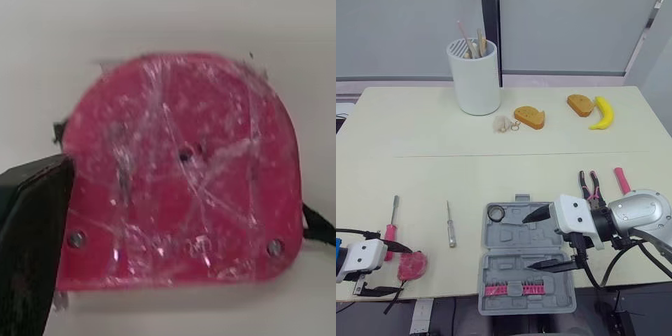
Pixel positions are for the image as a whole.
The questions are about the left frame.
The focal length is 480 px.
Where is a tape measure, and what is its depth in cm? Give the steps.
Pixel: (179, 171)
Endpoints: (169, 54), (180, 285)
Apparent size = √((180 - 169)² + (285 - 54)²) = 231 px
True size ≈ 4.9 cm
Depth = focal length × true size / apparent size = 480 × 4.9 / 231 = 10.2 cm
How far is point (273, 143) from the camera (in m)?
0.101
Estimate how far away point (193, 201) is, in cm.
10.0
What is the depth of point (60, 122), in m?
0.126
